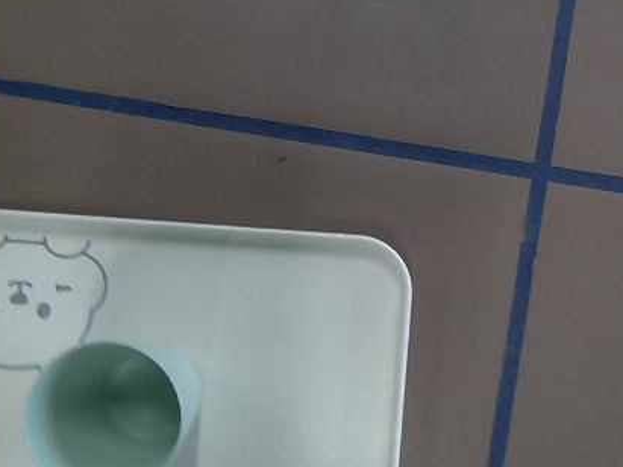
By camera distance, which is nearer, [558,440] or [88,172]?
[558,440]

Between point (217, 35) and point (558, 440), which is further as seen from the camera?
point (217, 35)

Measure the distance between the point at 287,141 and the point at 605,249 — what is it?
20.7 cm

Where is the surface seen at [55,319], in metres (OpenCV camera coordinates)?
(-0.152, 0.051, 0.433)

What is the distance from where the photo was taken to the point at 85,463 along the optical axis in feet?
1.22

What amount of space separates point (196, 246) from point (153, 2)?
0.507 ft

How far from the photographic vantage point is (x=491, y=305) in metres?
0.42

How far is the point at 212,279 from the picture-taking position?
1.406 feet

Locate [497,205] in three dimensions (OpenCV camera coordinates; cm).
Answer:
(11.5, -1.7, 42.4)

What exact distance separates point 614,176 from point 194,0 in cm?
28.2

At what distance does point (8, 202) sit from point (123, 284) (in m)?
0.09

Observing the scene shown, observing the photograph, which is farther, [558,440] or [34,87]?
[34,87]

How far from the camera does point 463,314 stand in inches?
16.49

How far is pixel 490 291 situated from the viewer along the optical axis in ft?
1.37

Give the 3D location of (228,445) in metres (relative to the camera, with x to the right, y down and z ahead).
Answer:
(-0.049, 0.126, 0.420)

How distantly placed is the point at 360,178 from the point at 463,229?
71mm

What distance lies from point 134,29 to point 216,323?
0.19 meters

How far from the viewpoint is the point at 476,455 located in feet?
1.35

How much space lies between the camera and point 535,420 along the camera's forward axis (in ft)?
1.35

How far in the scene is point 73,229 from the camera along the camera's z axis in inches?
17.12

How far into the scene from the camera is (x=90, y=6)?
1.478 ft
